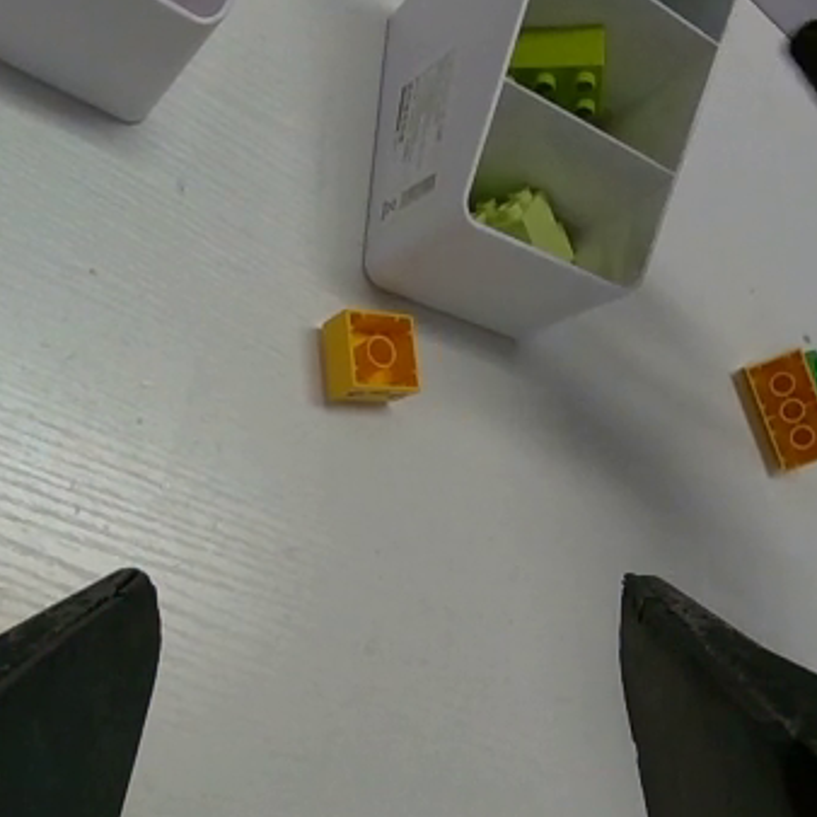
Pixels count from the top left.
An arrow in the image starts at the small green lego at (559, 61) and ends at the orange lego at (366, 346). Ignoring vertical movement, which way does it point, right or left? left
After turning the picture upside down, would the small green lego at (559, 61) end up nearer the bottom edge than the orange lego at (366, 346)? yes
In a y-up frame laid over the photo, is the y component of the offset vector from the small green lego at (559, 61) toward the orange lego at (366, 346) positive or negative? negative
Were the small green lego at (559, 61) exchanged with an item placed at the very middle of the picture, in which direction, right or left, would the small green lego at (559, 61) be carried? left
